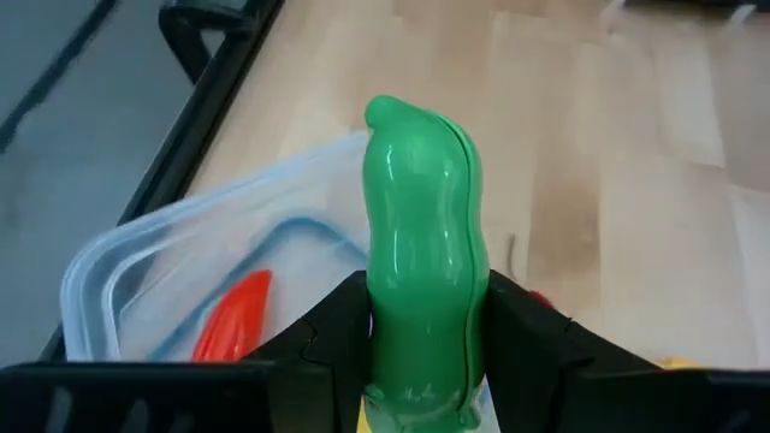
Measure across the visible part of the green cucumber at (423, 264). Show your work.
True size ≈ 2.6 cm
Endpoints: (369, 264), (488, 264)
Size in pixels = 488 - 369 = 119 px
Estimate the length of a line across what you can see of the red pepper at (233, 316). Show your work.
True size ≈ 2.7 cm
Endpoints: (213, 309), (261, 327)
Size in pixels = √((261 - 213)² + (327 - 309)²) = 51 px
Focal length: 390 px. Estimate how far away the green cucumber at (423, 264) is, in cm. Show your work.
Depth = focal length · true size / size in pixels = 390 · 2.6 / 119 = 8.5 cm
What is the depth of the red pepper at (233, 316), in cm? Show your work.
Depth = focal length · true size / size in pixels = 390 · 2.7 / 51 = 20.6 cm
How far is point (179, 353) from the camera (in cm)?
21.9
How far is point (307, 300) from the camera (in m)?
0.23
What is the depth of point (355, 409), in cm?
8.2
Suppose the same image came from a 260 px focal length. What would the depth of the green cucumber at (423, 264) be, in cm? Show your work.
Depth = focal length · true size / size in pixels = 260 · 2.6 / 119 = 5.7 cm
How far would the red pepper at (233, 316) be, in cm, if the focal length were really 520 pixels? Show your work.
Depth = focal length · true size / size in pixels = 520 · 2.7 / 51 = 27.5 cm
